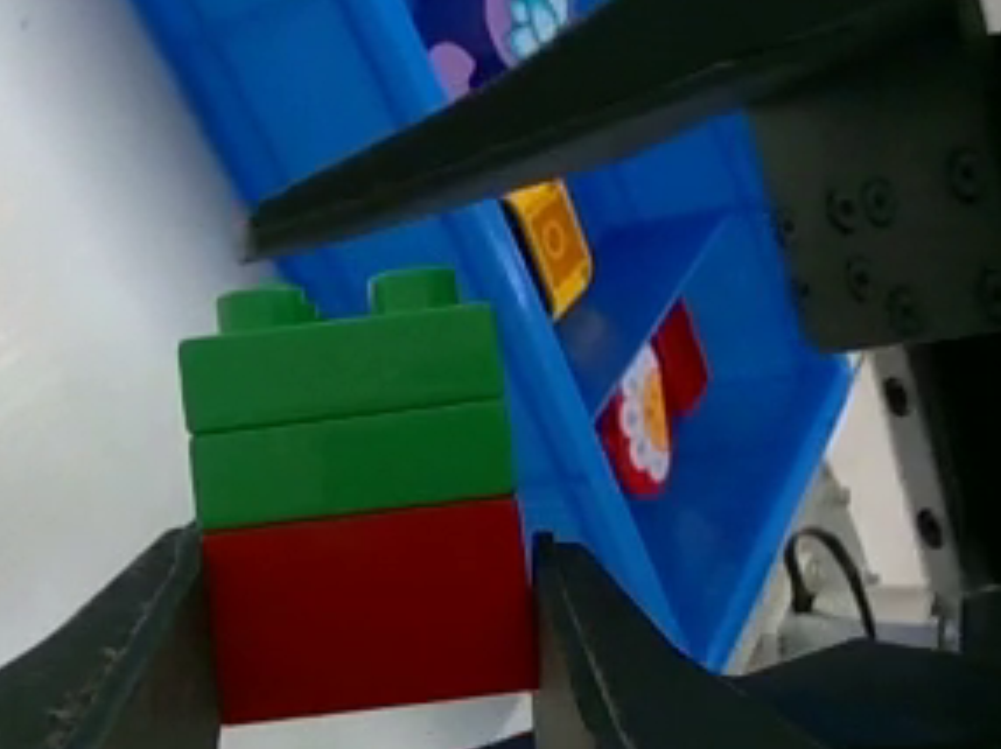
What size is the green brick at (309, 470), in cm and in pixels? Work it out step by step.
True span ≈ 3.1 cm
Endpoints: (193, 485), (509, 446)
Span in the image = √((509 − 193)² + (485 − 446)²) = 318 px
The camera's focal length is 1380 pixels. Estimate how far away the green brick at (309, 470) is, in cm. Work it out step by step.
Depth = focal length × true span ÷ span in the image = 1380 × 3.1 ÷ 318 = 13.5 cm
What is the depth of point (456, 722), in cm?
47.9
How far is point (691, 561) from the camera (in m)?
0.502
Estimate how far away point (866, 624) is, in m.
0.645
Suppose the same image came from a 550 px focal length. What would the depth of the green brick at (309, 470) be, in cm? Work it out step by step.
Depth = focal length × true span ÷ span in the image = 550 × 3.1 ÷ 318 = 5.4 cm
